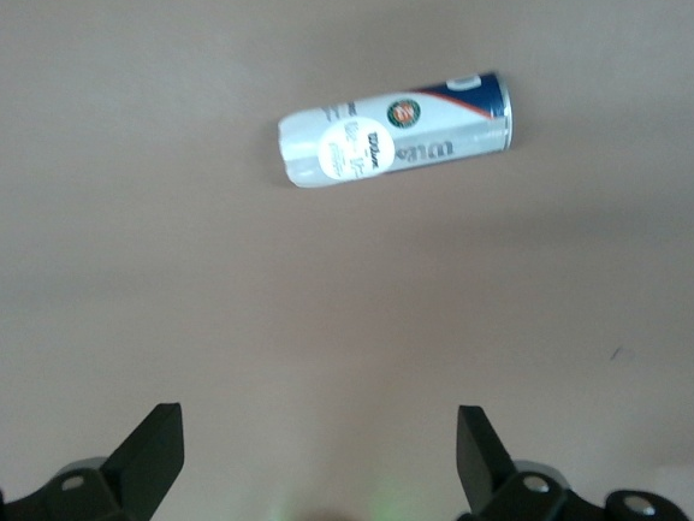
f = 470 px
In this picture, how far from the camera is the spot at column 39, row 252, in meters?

0.550 meters

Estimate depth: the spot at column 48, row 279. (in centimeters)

56.2 centimeters

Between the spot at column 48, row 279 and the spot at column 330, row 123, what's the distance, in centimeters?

40.1 centimeters

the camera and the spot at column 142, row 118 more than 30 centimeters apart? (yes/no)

yes

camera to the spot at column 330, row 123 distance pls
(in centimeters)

42.4 centimeters

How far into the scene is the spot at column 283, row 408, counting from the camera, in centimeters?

60.8 centimeters

